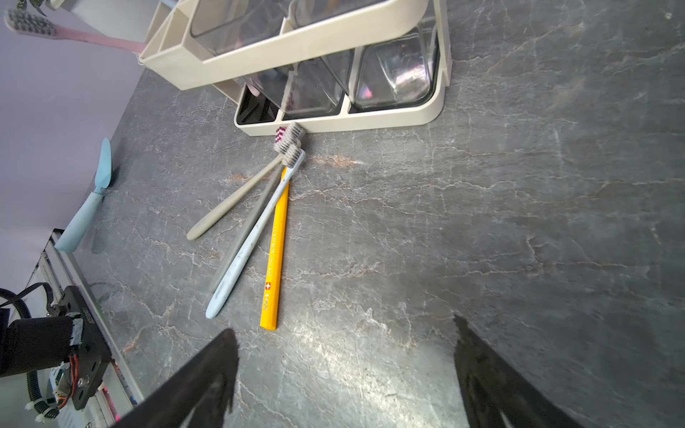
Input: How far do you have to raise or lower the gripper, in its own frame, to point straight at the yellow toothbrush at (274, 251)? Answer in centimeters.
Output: Go 4.4 cm down.
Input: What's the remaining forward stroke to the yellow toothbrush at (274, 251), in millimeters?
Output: Around 117 mm to go.
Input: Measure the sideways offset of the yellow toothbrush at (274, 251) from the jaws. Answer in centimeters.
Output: 6.5 cm left.
